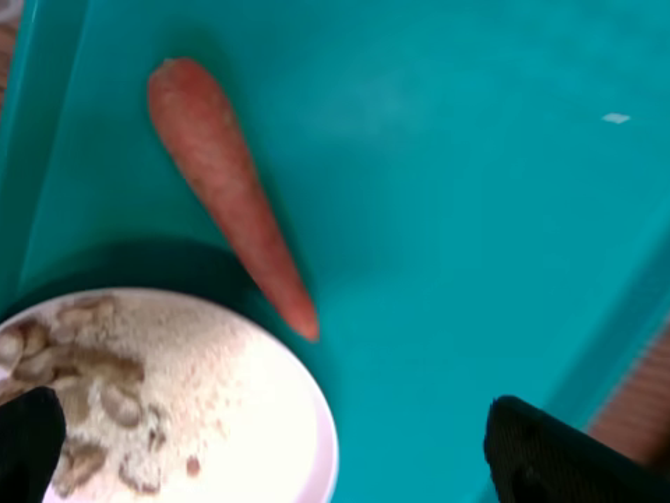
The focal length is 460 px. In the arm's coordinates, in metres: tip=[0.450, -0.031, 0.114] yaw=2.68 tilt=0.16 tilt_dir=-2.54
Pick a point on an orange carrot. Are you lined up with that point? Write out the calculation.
Orange carrot: at (193, 113)
Where the gripper would land: (256, 263)
Offset right in the picture ≈ -0.021 m
Offset up in the picture ≈ 0.059 m
Picture right, in the arm's axes = (cos(yaw), sin(yaw)) = (cos(2.68), sin(2.68)) = (-0.895, 0.445)
Picture up, in the arm's axes = (-sin(yaw), cos(yaw)) = (-0.445, -0.895)
Move = offset right · picture right + offset up · picture up = -0.021 · (-0.895, 0.445) + 0.059 · (-0.445, -0.895) = (-0.007, -0.062) m
Goal = tip + move = (0.450, -0.031) + (-0.007, -0.062) = (0.443, -0.093) m
Distance to move = √((-0.007)² + (-0.062)²) = 0.062 m
Lined up (within 0.02 m)? 0.062 ≥ 0.02, so no
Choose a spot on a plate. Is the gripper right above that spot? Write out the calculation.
Plate: at (244, 398)
Where the gripper would land: (256, 263)
Offset right in the picture ≈ -0.005 m
Offset up in the picture ≈ -0.075 m
Picture right, in the arm's axes = (cos(yaw), sin(yaw)) = (cos(2.68), sin(2.68)) = (-0.895, 0.445)
Picture up, in the arm's axes = (-sin(yaw), cos(yaw)) = (-0.445, -0.895)
Move = offset right · picture right + offset up · picture up = -0.005 · (-0.895, 0.445) + (-0.075) · (-0.445, -0.895) = (0.038, 0.065) m
Goal = tip + move = (0.450, -0.031) + (0.038, 0.065) = (0.488, 0.034) m
Distance to move = √(0.038² + 0.065²) = 0.075 m
Lined up (within 0.02 m)? 0.075 ≥ 0.02, so no
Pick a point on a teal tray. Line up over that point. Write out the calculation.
Teal tray: at (500, 215)
Where the gripper would land: (256, 263)
Offset right in the picture ≈ 0.112 m
Offset up in the picture ≈ 0.015 m
Picture right, in the arm's axes = (cos(yaw), sin(yaw)) = (cos(2.68), sin(2.68)) = (-0.895, 0.445)
Picture up, in the arm's axes = (-sin(yaw), cos(yaw)) = (-0.445, -0.895)
Move = offset right · picture right + offset up · picture up = 0.112 · (-0.895, 0.445) + 0.015 · (-0.445, -0.895) = (-0.107, 0.036) m
Goal = tip + move = (0.450, -0.031) + (-0.107, 0.036) = (0.343, 0.005) m
Distance to move = √((-0.107)² + 0.036²) = 0.113 m
Lined up already (within 0.02 m)? 0.113 ≥ 0.02, so no
